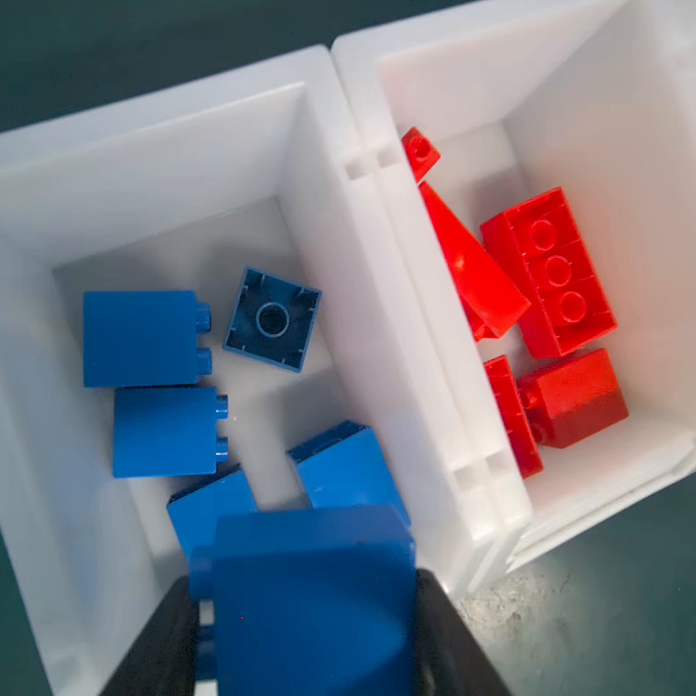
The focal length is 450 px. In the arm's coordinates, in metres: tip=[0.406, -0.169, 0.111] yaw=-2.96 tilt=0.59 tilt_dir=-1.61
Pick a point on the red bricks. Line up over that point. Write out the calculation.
Red bricks: at (551, 273)
Where the gripper would land: (297, 578)
Gap right in the image ≈ 0.126 m
Gap up in the image ≈ 0.079 m
Image right, in the arm's axes = (cos(yaw), sin(yaw)) = (cos(-2.96), sin(-2.96)) = (-0.984, -0.181)
Image up, in the arm's axes = (-sin(yaw), cos(yaw)) = (0.181, -0.984)
Move = gap right × image right + gap up × image up = 0.126 × (-0.984, -0.181) + 0.079 × (0.181, -0.984) = (-0.110, -0.101) m
New position = tip + move = (0.406, -0.169) + (-0.110, -0.101) = (0.296, -0.270) m
Distance to move = √((-0.110)² + (-0.101)²) = 0.149 m
Already lined up (within 0.02 m)? 0.149 ≥ 0.02, so no
